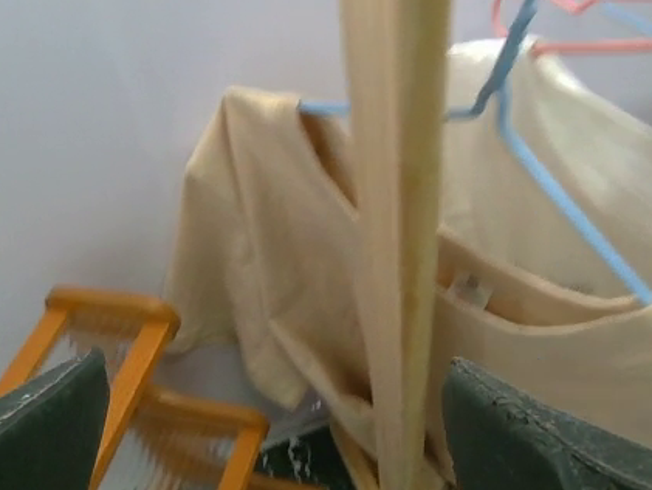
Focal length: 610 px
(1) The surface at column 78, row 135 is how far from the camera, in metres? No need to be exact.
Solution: I'd say 0.41 metres.
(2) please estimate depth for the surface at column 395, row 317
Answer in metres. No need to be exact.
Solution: Roughly 0.29 metres.
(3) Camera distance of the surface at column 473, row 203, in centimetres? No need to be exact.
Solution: Roughly 41 centimetres.
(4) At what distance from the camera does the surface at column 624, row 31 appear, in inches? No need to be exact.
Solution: 21 inches, roughly.
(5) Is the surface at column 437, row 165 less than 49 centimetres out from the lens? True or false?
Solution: True
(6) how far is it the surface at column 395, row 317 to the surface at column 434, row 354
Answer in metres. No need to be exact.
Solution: About 0.09 metres.
